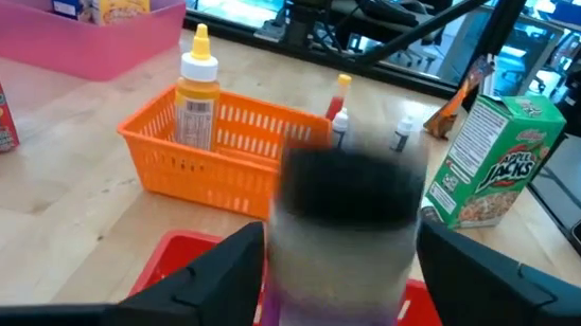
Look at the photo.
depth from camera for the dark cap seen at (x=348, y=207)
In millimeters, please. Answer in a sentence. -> The dark cap seen at (x=348, y=207) lies at roughly 82mm from the camera.
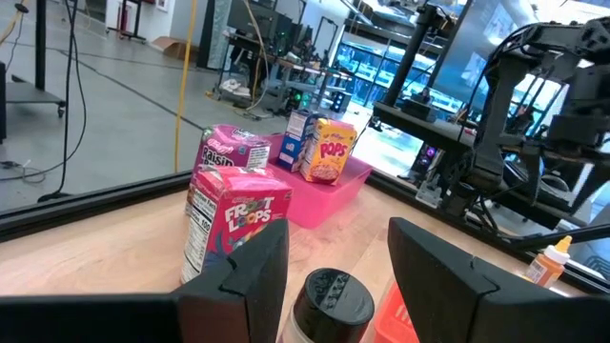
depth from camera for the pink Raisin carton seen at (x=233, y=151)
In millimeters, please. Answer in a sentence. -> The pink Raisin carton seen at (x=233, y=151) lies at roughly 335mm from the camera.
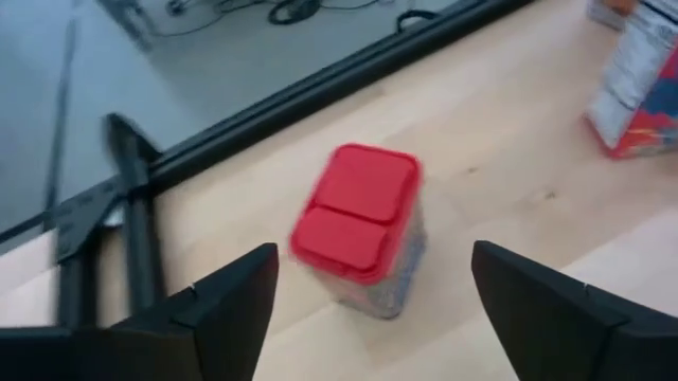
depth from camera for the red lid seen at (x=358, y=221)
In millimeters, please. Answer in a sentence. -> The red lid seen at (x=358, y=221) lies at roughly 151mm from the camera.
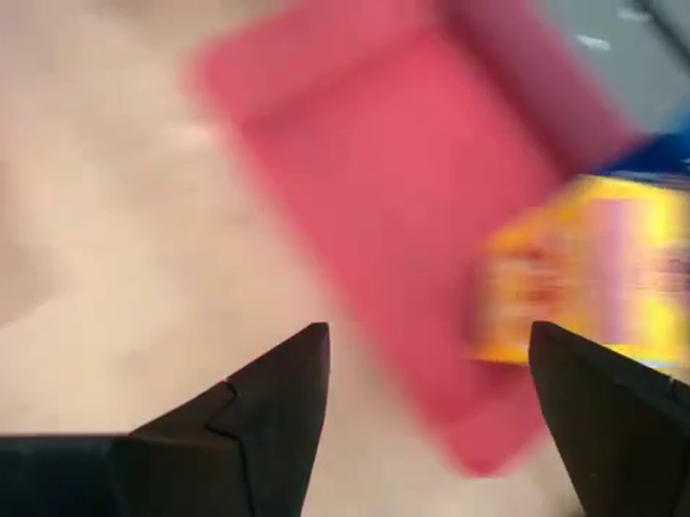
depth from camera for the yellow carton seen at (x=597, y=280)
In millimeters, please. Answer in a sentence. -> The yellow carton seen at (x=597, y=280) lies at roughly 165mm from the camera.
